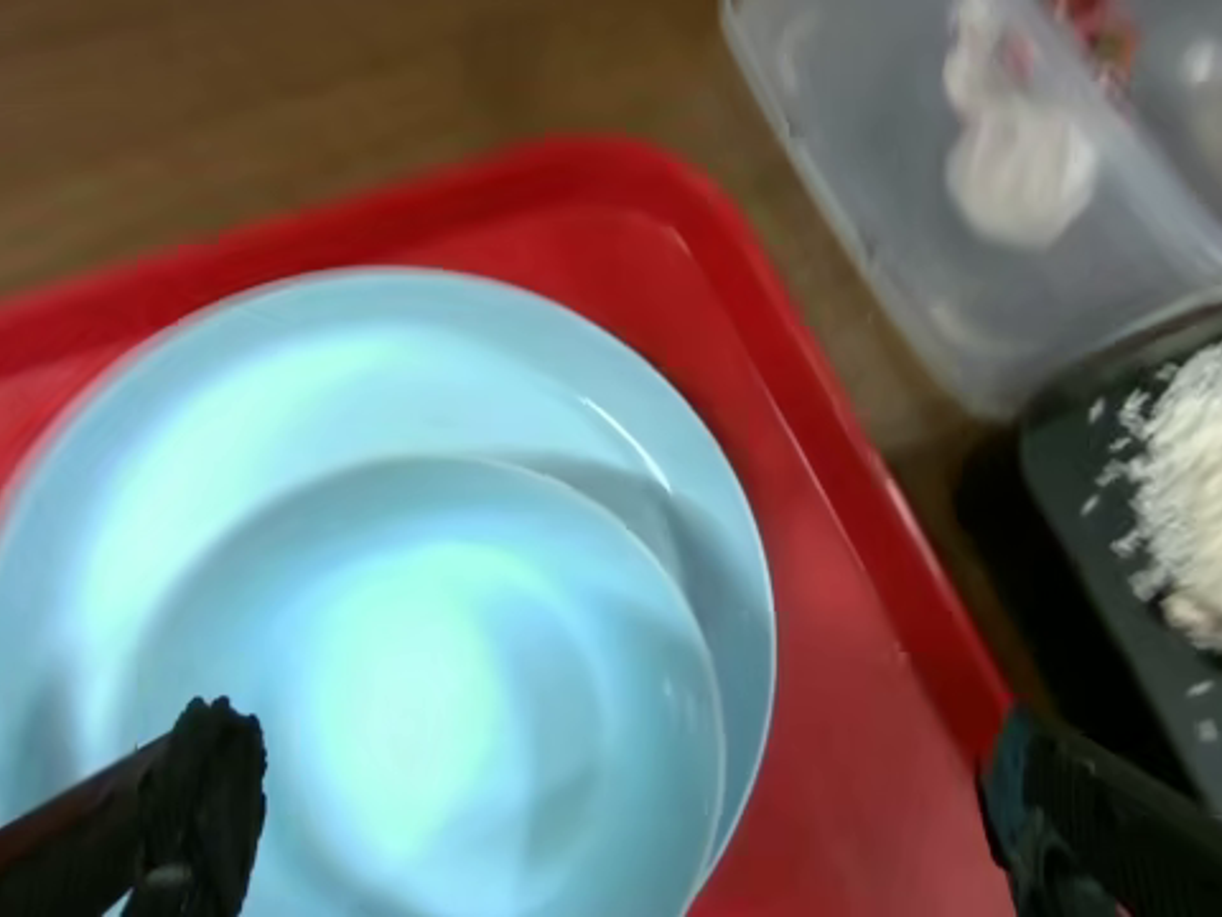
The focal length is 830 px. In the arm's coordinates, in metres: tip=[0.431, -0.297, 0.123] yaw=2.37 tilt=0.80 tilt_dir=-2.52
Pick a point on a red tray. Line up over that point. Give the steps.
Red tray: at (584, 220)
Spot straight below the gripper: (533, 746)
Gap right in the image ≈ 0.009 m
Gap up in the image ≈ 0.156 m
Image right, in the arm's axes = (cos(yaw), sin(yaw)) = (cos(2.37), sin(2.37)) = (-0.717, 0.697)
Image up, in the arm's axes = (-sin(yaw), cos(yaw)) = (-0.697, -0.717)
Move = gap right × image right + gap up × image up = 0.009 × (-0.717, 0.697) + 0.156 × (-0.697, -0.717) = (-0.115, -0.106) m
New position = tip + move = (0.431, -0.297) + (-0.115, -0.106) = (0.316, -0.403) m
Distance to move = √((-0.115)² + (-0.106)²) = 0.156 m
Lined up before moving (within 0.02 m)? 0.156 ≥ 0.02, so no
